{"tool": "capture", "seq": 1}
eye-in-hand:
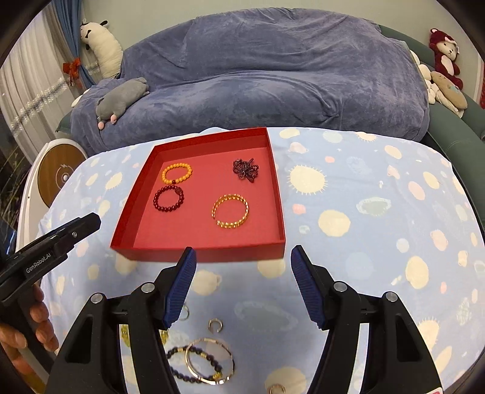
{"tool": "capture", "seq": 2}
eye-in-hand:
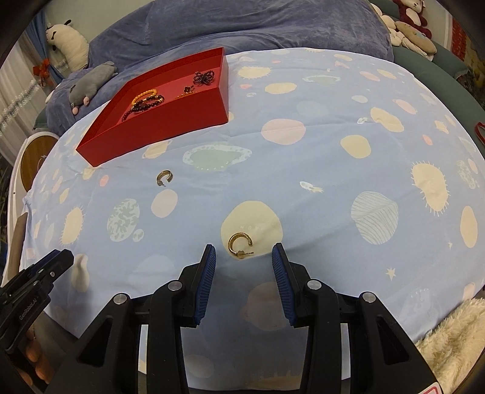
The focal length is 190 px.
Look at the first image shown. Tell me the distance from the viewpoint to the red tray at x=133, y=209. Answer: 28.0 centimeters
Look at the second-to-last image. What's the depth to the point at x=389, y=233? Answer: 21.5 centimeters
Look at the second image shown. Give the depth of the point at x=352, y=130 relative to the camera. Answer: 17.2 centimeters
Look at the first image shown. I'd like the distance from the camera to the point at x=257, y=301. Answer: 19.8 centimeters
